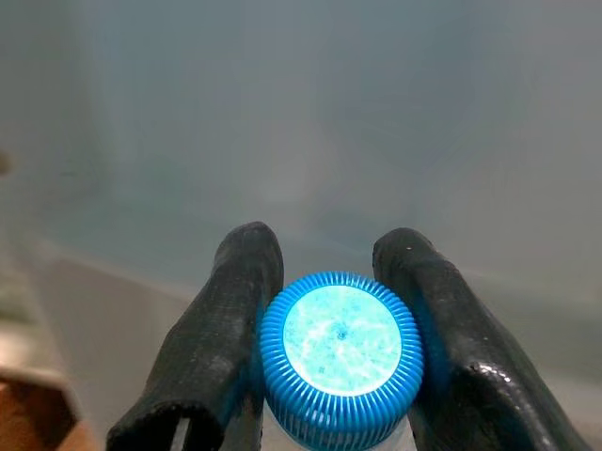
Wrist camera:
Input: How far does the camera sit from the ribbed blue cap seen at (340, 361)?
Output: ~2.6 inches.
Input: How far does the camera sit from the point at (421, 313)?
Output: ~2.7 inches.
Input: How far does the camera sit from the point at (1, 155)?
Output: ~7.8 inches.
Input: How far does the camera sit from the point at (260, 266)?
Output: ~3.1 inches.
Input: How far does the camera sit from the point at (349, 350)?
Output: ~2.6 inches.
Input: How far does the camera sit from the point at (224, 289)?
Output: ~2.7 inches.
